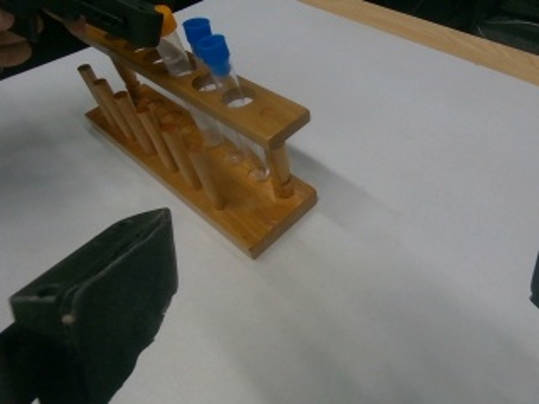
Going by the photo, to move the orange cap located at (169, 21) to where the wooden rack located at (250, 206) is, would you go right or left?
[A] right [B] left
A
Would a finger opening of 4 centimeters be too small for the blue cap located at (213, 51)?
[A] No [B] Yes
A
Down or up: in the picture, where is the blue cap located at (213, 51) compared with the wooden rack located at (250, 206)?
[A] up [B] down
A
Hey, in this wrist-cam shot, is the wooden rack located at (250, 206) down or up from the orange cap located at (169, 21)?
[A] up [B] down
B
